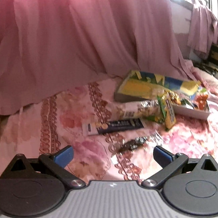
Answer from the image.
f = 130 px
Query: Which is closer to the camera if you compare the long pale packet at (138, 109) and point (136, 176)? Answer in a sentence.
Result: The long pale packet at (138, 109) and point (136, 176) differ in depth, and the closer of them is point (136, 176).
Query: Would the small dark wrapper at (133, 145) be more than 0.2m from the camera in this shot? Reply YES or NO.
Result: YES.
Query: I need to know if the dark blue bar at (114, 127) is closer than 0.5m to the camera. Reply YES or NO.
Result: YES.
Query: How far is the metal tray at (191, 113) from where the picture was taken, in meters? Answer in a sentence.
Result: The metal tray at (191, 113) is at a depth of 0.355m.
